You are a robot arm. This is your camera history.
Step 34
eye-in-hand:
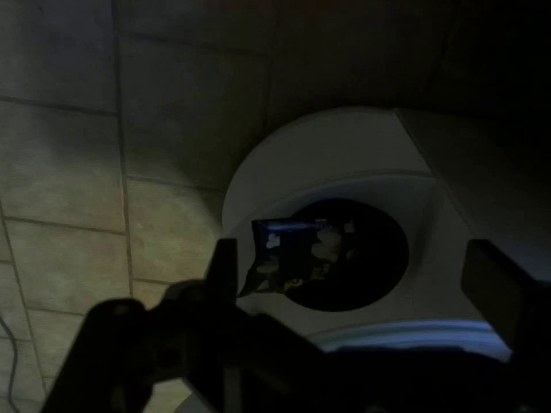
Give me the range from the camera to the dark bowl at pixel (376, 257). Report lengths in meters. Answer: 0.559 m
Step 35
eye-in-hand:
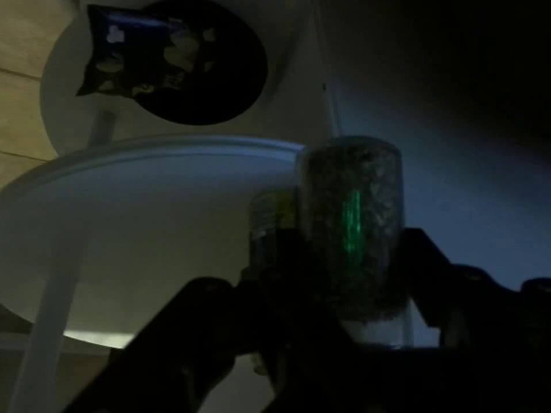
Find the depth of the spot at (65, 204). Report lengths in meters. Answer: 0.368 m
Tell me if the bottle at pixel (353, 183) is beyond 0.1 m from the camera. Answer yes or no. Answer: yes
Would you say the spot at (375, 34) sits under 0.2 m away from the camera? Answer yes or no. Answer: no
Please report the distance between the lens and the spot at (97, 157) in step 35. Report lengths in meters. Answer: 0.332 m
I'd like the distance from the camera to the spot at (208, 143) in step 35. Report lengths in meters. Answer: 0.333 m
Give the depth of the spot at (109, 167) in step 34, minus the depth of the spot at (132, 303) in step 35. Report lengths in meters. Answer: 0.393 m
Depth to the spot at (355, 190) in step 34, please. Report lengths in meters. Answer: 0.559 m
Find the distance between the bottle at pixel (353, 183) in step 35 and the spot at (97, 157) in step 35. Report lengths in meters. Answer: 0.250 m
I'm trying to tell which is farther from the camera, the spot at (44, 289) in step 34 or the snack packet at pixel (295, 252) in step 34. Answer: the spot at (44, 289) in step 34
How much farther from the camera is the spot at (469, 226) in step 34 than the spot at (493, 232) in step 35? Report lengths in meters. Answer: 0.061 m
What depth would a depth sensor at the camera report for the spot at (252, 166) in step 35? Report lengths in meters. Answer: 0.346 m
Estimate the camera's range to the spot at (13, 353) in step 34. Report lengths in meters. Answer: 1.299 m
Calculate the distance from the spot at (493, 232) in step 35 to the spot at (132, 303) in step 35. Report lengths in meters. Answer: 0.430 m
